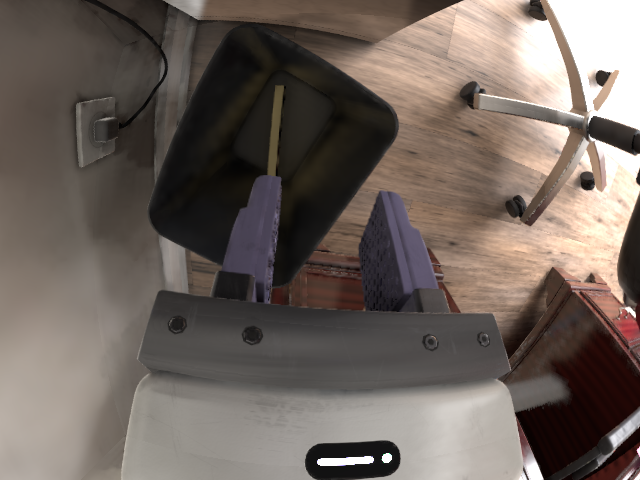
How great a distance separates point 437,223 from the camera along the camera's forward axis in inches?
29.14

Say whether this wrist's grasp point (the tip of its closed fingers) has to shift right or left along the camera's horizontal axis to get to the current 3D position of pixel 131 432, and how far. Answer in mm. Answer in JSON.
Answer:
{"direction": "left", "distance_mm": 40}

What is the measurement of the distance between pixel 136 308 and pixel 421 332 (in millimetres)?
606

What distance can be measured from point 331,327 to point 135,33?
50.8 centimetres

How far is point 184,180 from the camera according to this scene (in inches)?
15.20

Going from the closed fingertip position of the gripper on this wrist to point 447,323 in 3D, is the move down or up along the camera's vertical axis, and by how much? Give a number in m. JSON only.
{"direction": "down", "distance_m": 0.033}

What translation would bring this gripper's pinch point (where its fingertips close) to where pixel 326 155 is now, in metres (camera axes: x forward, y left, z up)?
(0.344, -0.009, 0.132)

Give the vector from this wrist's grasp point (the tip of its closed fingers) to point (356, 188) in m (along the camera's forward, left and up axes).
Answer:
(0.170, -0.037, 0.044)

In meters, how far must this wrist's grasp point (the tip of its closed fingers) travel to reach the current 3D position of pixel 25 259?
0.33

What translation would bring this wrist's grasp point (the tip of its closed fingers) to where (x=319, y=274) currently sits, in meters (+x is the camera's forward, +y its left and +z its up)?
(0.451, 0.003, -0.081)

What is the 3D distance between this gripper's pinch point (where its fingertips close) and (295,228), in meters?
0.31

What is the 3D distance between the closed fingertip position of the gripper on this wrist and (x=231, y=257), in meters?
0.06

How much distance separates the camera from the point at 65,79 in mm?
202

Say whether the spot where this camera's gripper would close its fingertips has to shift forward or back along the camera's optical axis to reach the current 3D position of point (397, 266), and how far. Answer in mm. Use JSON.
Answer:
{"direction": "back", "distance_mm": 39}

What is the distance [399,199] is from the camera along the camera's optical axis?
11.6 cm

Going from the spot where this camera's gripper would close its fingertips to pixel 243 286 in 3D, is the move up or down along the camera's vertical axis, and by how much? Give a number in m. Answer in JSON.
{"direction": "down", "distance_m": 0.023}

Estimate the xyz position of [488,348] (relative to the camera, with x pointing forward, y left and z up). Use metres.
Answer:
(0.066, -0.046, -0.030)

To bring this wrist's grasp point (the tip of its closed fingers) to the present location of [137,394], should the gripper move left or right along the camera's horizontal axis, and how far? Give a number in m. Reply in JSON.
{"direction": "left", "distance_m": 0.040}

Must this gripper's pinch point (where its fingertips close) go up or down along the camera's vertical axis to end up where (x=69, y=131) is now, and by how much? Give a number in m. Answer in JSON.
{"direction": "up", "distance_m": 0.121}

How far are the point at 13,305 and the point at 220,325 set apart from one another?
0.32 metres
